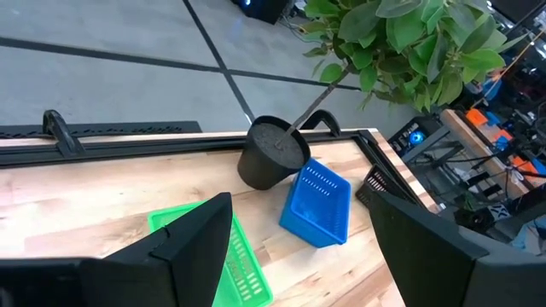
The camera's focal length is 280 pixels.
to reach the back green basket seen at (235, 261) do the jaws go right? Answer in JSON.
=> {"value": false}
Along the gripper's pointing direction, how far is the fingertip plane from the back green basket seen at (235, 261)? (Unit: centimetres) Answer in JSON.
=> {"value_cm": 21.8}
